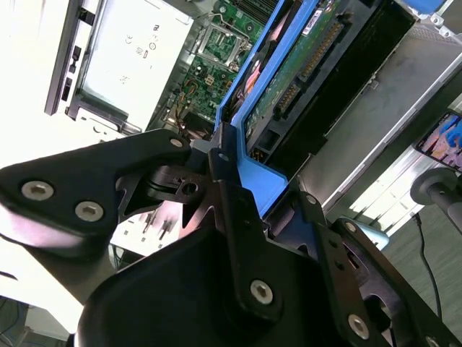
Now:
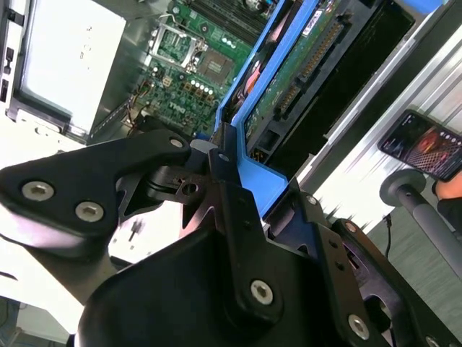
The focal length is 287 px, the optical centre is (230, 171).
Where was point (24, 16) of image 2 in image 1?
[94, 15]
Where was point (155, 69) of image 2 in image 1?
[199, 68]
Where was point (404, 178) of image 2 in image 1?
[436, 176]
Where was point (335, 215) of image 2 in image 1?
[364, 214]
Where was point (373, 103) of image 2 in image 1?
[433, 102]
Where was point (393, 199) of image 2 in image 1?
[424, 198]
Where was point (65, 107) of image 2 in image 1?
[123, 105]
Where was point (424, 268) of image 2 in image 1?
[433, 267]
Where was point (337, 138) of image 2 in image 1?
[393, 136]
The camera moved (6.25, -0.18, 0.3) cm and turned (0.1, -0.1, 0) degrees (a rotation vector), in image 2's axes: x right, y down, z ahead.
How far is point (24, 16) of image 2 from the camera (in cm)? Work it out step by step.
In image 1: (94, 15)
Lens distortion: small
With the camera's turn undone = (94, 15) rotated by (-0.1, 0.1, 0) degrees = (95, 16)
Shift in x = 95 − 24 = 71 px
Pixels from centre = 95 − 230 = -135 px
Depth = (focal length × move right − pixels from centre × move ahead) / shift = (287 × 6.25 − (-135) × 0.3) / 71 = (1793.75 − (-40.5)) / 71 = 1834.25 / 71 = 25.8 cm
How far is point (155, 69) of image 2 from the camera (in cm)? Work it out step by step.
In image 1: (199, 68)
Lens distortion: small
With the camera's turn undone = (199, 68) rotated by (-0.1, 0.1, 0) degrees = (200, 69)
Shift in x = 200 − 155 = 45 px
Pixels from centre = 200 − 230 = -30 px
Depth = (focal length × move right − pixels from centre × move ahead) / shift = (287 × 6.25 − (-30) × 0.3) / 45 = (1793.75 − (-9)) / 45 = 1802.75 / 45 = 40.1 cm
